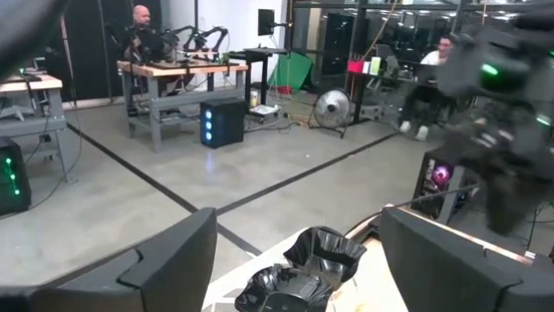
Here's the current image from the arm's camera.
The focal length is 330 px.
[INFO] less depth (the spot at pixel <336, 5> vs the spot at pixel <268, 230>): The spot at pixel <268, 230>.
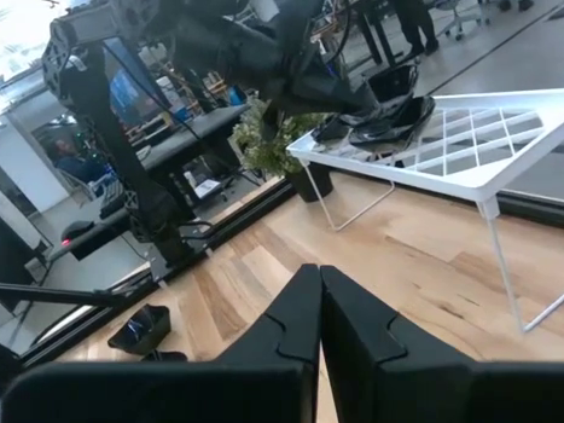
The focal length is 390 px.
[INFO] less depth (the spot at pixel <365, 339> vs the spot at pixel <19, 160>): The spot at pixel <365, 339>.
